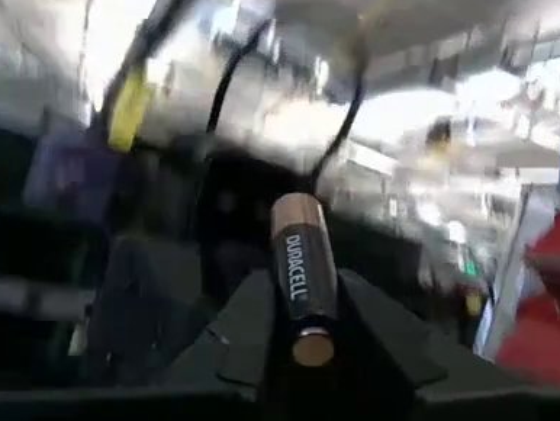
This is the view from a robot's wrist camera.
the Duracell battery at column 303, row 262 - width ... 0.013 m
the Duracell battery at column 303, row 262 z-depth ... 0.098 m
